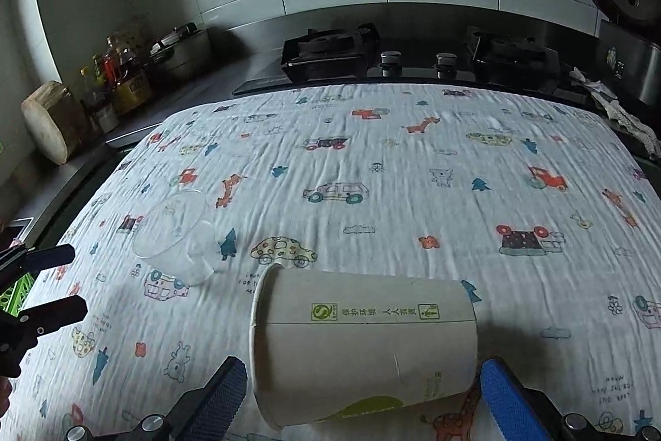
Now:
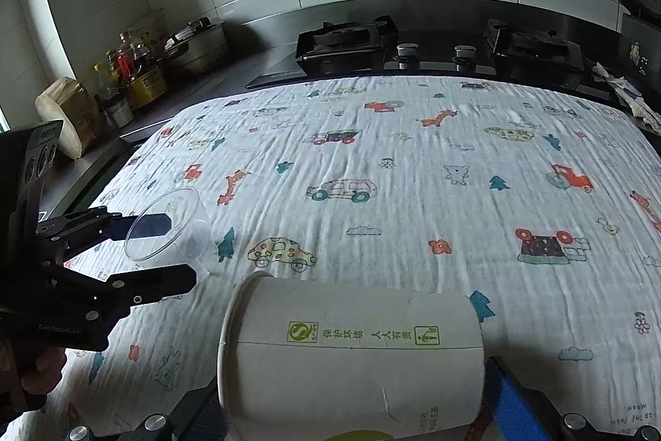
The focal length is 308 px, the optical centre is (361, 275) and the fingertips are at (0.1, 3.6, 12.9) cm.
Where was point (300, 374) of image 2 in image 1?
[324, 347]
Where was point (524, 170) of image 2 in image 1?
[503, 172]
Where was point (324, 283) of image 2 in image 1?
[336, 271]
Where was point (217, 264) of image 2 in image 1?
[221, 262]
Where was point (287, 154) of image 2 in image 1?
[280, 159]
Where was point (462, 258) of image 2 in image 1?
[450, 252]
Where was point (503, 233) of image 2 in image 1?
[485, 229]
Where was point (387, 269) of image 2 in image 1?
[383, 262]
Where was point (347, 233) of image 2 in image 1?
[344, 231]
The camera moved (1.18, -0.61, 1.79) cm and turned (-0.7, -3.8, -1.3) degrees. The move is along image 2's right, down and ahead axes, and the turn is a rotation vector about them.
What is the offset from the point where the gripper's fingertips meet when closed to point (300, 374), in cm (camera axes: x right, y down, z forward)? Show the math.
Match in image 1: (324, 347)
Lens distortion: small
Without the rotation = (324, 347) rotated by (0.7, 3.8, 1.3) degrees = (343, 342)
Parallax in x = 343 - 300 = 43 px
Pixels from centre = 343 - 361 = -18 px
Depth = (focal length * move right - pixels from centre * move ahead) / parallax = (308 * 1.18 - (-18) * 1.79) / 43 = (363.44 - (-32.22)) / 43 = 395.66 / 43 = 9.2 cm
Right of the camera ≈ -1.9 cm
Down from the camera ≈ 3.1 cm
Offset = (right, down, depth) - fingertips = (-1.9, 3.1, 9.2) - (0.1, 3.6, 12.9) = (-2.0, -0.5, -3.7) cm
Is that point where the fingertips would close? maybe
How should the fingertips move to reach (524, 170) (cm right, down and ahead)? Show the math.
Match in image 1: (503, 172)
Lens distortion: too large to triangulate
Depth ≈ 21.3 cm
Right of the camera ≈ 13.2 cm
Down from the camera ≈ -8.5 cm
Offset = (right, down, depth) - fingertips = (13.2, -8.5, 21.3) - (0.1, 3.6, 12.9) = (13.1, -12.1, 8.4) cm
Is that point where the fingertips would close? no
